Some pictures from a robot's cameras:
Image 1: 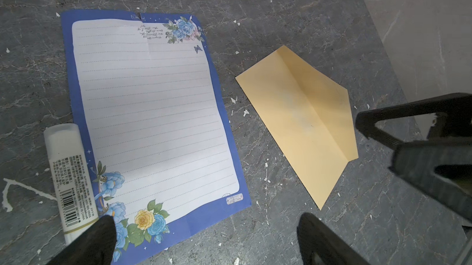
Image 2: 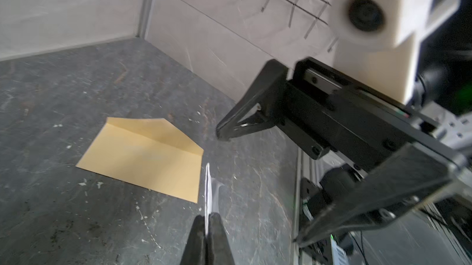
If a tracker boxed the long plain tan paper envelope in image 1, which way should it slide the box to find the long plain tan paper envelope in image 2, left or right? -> left
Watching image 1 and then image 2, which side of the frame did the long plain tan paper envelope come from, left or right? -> right
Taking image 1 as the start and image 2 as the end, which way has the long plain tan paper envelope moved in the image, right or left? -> left
